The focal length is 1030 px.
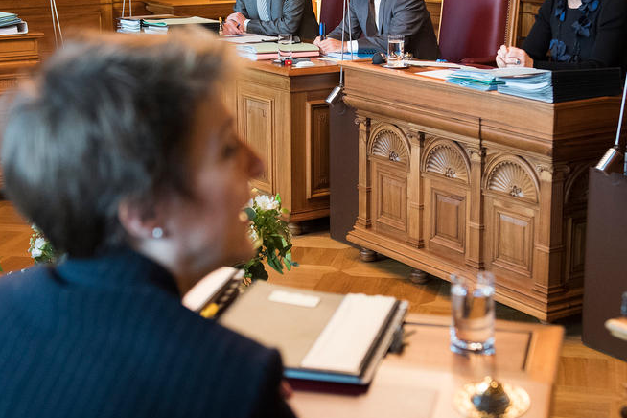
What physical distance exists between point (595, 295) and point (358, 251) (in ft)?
4.37

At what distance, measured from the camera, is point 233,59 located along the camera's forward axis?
1.05 meters

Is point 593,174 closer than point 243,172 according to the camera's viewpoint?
No

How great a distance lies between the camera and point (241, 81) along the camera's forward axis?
475 cm

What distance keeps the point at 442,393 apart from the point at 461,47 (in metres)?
3.57

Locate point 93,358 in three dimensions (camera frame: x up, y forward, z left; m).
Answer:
(-0.13, 0.92, 0.20)

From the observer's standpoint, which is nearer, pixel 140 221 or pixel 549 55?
pixel 140 221

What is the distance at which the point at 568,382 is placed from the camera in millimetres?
3066

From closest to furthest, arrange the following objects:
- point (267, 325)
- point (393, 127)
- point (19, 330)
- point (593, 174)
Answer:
point (19, 330)
point (267, 325)
point (593, 174)
point (393, 127)

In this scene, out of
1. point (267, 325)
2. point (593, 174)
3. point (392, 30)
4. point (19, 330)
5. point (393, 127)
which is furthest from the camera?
point (392, 30)

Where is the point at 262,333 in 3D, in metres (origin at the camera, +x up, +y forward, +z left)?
(-0.18, 1.51, 0.08)

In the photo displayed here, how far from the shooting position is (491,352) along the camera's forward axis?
1529mm

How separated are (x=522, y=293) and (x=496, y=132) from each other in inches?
21.2

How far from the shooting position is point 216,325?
0.95 m

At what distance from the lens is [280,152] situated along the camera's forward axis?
444 cm

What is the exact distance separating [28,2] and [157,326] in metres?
6.76

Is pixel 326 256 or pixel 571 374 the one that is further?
pixel 326 256

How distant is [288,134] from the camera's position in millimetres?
4361

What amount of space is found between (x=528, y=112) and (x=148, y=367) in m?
2.54

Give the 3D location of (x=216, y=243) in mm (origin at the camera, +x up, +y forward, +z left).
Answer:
(-36, 1064, 101)

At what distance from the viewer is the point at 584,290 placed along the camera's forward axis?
3.21m

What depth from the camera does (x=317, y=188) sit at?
4.49 metres

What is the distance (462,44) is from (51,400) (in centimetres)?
409
